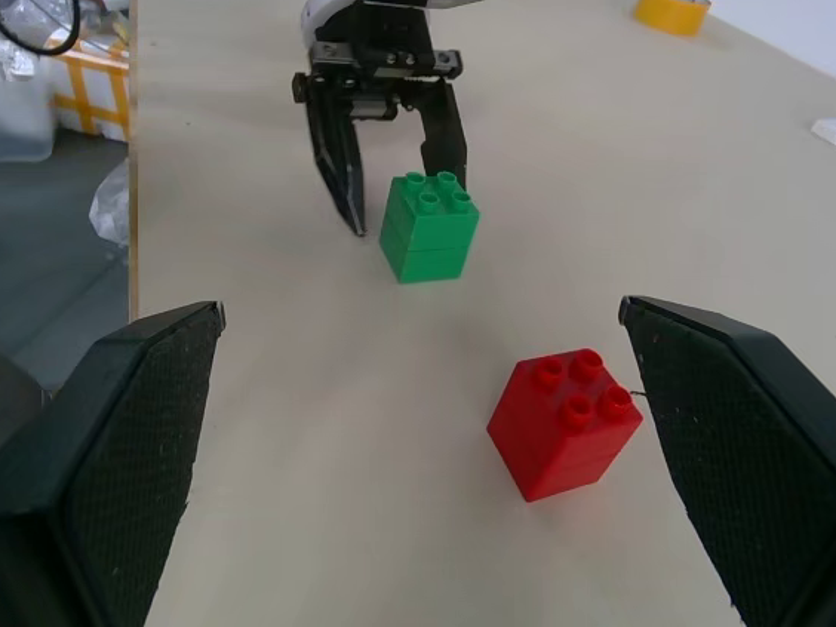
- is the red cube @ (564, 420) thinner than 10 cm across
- Yes.
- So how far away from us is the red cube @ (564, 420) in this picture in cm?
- About 17.1 cm from the camera.
